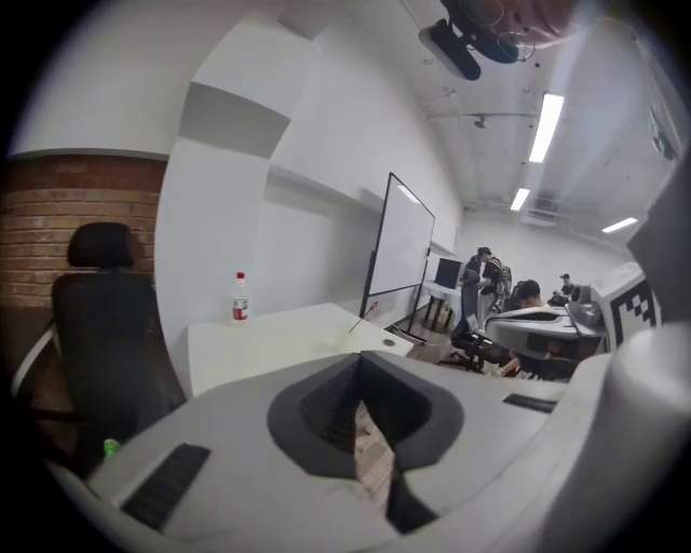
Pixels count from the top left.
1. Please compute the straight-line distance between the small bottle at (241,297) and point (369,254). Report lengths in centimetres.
Approximately 117 cm.
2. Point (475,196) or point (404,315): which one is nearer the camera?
Point (404,315).
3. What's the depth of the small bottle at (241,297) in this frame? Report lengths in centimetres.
Approximately 56 cm.
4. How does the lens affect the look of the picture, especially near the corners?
Fisheye distortion with dark corners
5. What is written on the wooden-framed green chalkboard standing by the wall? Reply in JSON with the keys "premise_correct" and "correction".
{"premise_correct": false, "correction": "The board by the wall is a whiteboard with a dark frame, not a green chalkboard with a wooden frame."}
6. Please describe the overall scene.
A wide-angle view shows an indoor workspace with white walls, a section of brick wall and a white table holding a bottle with a red cap. A black office chair stands on the left, and several people are in the background on the right near some equipment. Parts of a grey gripper fill the foreground.
